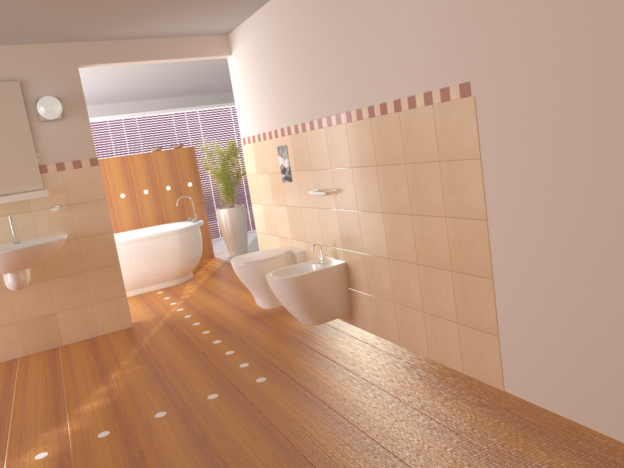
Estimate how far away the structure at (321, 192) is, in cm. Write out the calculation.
Opposite edges: (308, 192), (337, 191)
Physical span ≈ 19.1 cm
Apparent span = √((337 - 308)² + (192 - 191)²) = 29 px
Focal length ≈ 540 px
Distance = focal length · physical span / apparent span = 540 · 19.1 / 29 = 355.7 cm
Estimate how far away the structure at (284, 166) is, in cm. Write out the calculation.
Opposite edges: (281, 145), (287, 182)
Physical span ≈ 28.2 cm
Apparent span = √((287 - 281)² + (182 - 145)²) = 37 px
Distance = focal length · physical span / apparent span = 540 · 28.2 / 37 = 411.6 cm
